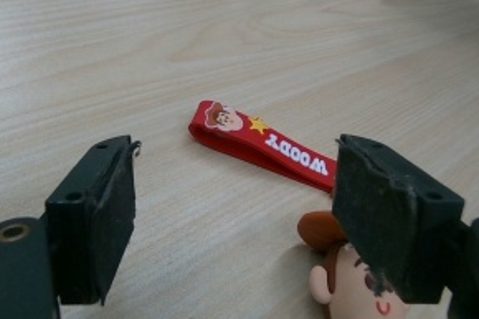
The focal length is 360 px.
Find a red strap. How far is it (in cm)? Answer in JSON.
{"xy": [237, 134], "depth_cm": 15.4}
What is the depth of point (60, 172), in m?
0.139
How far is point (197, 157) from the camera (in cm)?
15.9
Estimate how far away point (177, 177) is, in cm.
15.0
